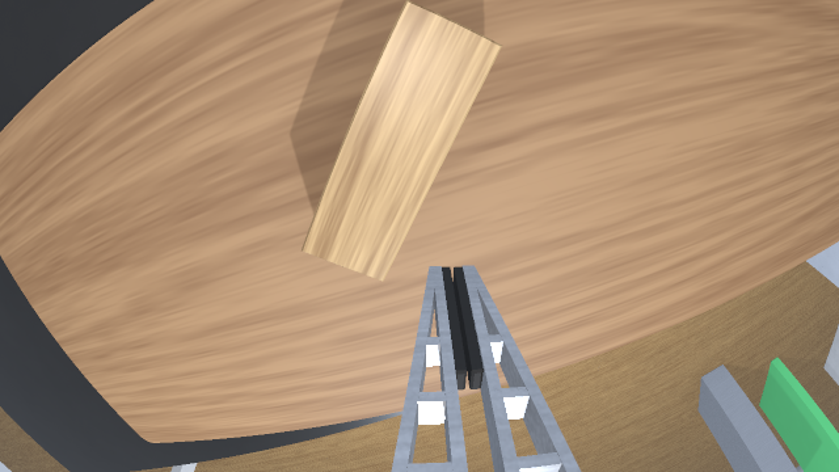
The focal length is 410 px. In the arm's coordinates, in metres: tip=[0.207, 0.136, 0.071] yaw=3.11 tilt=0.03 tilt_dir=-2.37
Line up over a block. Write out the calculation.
Block: pixel (399, 139)
Where the gripper would land: (428, 164)
Gap right in the picture ≈ -0.013 m
Gap up in the picture ≈ 0.020 m
Picture right, in the arm's axes = (cos(yaw), sin(yaw)) = (cos(3.11), sin(3.11)) = (-1.000, 0.032)
Picture up, in the arm's axes = (-sin(yaw), cos(yaw)) = (-0.032, -1.000)
Move = gap right * picture right + gap up * picture up = -0.013 * (-1.000, 0.032) + 0.020 * (-0.032, -1.000) = (0.012, -0.020) m
Target = tip + move = (0.207, 0.136) + (0.012, -0.020) = (0.219, 0.116) m
Length of the move = sqrt(0.012^2 + (-0.020)^2) = 0.023 m
Lined up to begin with (within 0.02 m)? 0.023 >= 0.02, so no
